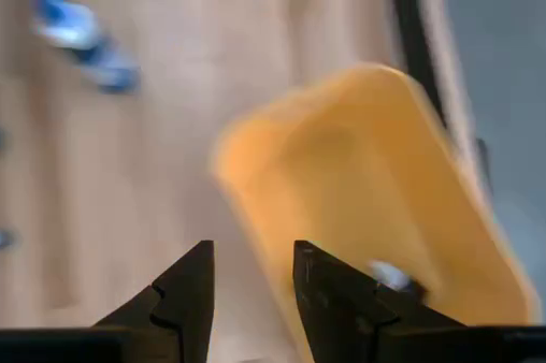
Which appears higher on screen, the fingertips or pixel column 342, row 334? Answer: The fingertips
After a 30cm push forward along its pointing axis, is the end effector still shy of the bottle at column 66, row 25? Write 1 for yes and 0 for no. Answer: 0
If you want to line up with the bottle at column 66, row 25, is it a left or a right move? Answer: Left
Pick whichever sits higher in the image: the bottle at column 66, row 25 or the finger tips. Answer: The bottle at column 66, row 25
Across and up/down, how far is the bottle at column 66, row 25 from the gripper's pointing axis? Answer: 11.9cm to the left and 8.1cm up
